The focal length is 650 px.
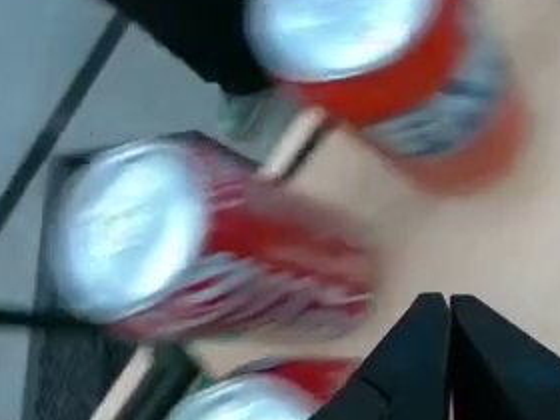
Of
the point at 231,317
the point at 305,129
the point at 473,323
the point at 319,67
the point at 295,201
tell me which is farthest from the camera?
the point at 305,129

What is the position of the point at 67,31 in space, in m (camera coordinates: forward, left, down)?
(1.858, 0.564, -0.484)

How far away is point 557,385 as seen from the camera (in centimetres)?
6.8

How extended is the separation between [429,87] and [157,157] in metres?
0.082

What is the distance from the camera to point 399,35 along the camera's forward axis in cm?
17.0

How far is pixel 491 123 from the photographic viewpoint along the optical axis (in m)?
0.214

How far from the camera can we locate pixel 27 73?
1908 millimetres

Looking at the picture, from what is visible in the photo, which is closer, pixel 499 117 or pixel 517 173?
pixel 499 117

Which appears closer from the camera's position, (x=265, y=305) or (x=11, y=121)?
(x=265, y=305)

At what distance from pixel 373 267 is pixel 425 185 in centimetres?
4.4

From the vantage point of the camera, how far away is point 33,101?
6.127 feet

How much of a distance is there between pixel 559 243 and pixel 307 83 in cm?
13.1

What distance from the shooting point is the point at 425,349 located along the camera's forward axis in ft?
0.264

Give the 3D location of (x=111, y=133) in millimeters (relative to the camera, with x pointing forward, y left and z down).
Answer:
(1678, 405, -189)

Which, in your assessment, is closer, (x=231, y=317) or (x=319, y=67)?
(x=319, y=67)

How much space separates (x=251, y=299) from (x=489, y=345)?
0.419 feet

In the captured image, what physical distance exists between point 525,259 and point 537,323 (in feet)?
0.087

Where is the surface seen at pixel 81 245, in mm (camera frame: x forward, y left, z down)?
(206, 58, 11)

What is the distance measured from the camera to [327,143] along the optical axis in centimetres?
32.2

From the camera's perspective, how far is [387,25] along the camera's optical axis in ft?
0.559

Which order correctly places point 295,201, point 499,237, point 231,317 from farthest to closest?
1. point 499,237
2. point 295,201
3. point 231,317

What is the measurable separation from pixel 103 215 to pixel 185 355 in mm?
168

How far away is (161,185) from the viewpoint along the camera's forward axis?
0.195 metres
